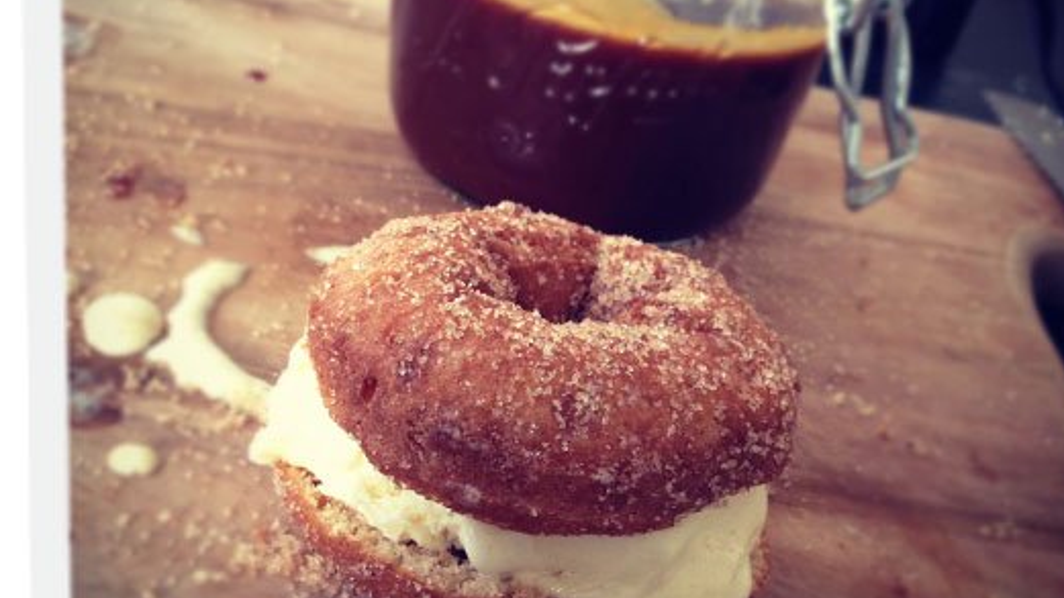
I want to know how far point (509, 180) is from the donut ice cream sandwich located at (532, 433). ~6.6 centimeters
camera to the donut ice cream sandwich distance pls ~33.6 centimeters
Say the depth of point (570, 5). ~38.0 centimeters
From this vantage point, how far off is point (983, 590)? ~38.3 centimeters
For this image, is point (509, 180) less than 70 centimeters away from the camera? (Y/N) Y
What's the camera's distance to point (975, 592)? ~38.3 centimeters
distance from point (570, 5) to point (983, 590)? ~14.6 centimeters
